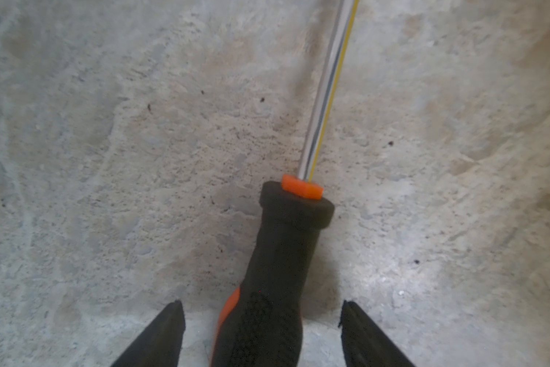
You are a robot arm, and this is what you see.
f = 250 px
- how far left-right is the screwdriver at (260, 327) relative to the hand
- 2 mm to the left
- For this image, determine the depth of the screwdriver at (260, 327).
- 77 mm
